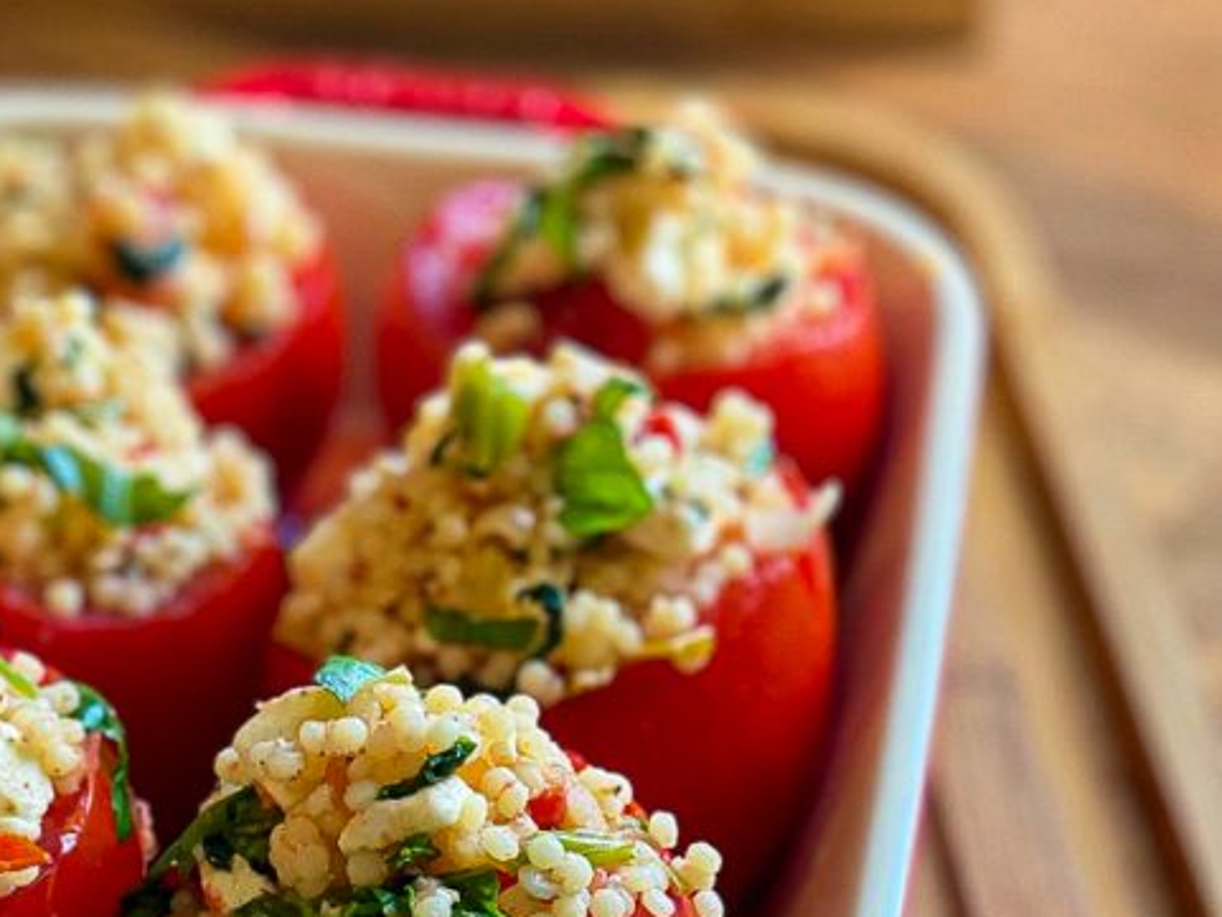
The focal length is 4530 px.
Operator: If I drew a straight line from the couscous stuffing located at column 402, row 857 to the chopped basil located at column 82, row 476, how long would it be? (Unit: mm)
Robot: 110
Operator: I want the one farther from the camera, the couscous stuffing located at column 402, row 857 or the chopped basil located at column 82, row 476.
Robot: chopped basil
